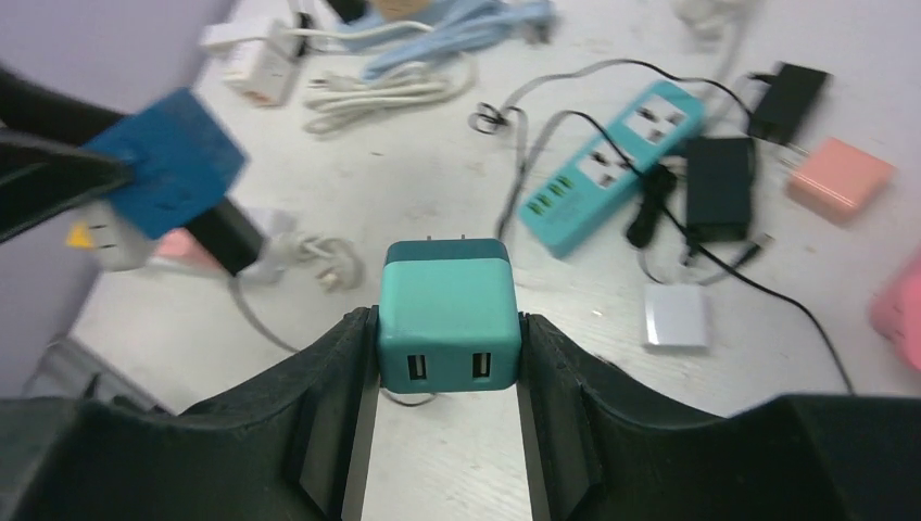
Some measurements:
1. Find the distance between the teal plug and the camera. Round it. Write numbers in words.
Thirteen centimetres.
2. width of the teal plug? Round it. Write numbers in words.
Four centimetres.
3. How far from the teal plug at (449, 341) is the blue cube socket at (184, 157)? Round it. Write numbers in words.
Twenty-one centimetres.
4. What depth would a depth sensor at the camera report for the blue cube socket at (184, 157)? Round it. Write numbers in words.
Twenty-six centimetres.
